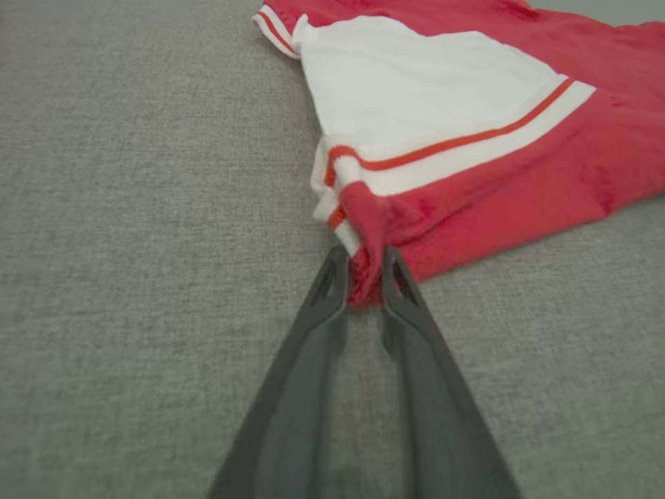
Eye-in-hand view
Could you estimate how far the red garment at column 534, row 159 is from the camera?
Approximately 13 centimeters.

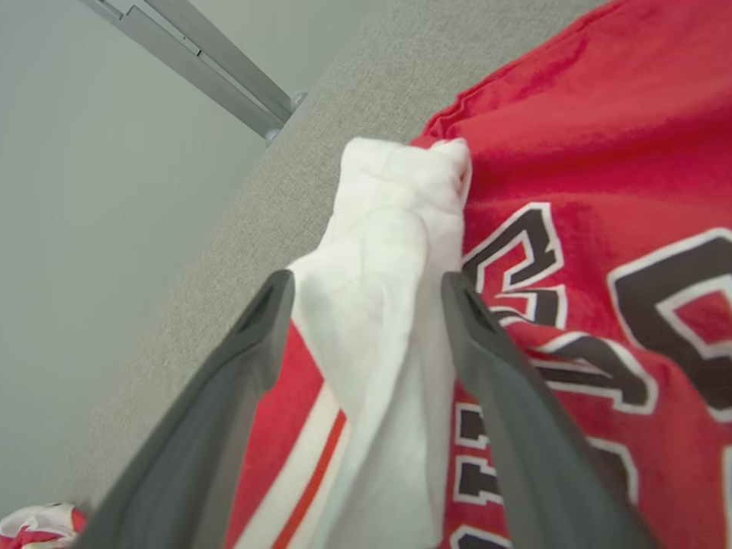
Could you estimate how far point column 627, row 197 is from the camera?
Approximately 11 centimeters.

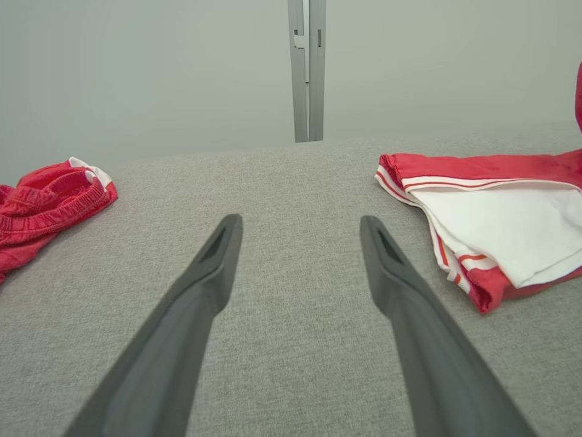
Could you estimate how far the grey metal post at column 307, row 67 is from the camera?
Approximately 68 centimeters.

